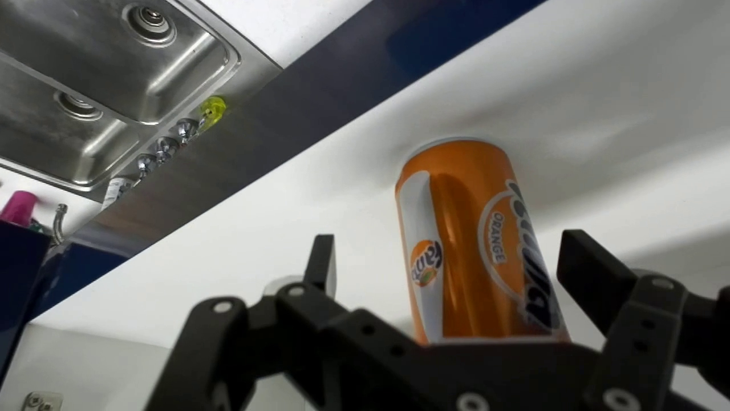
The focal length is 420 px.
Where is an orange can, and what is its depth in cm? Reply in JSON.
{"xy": [480, 287], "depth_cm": 14.7}
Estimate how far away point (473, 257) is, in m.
0.153
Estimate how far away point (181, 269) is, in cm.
27.6
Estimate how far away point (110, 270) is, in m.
0.273
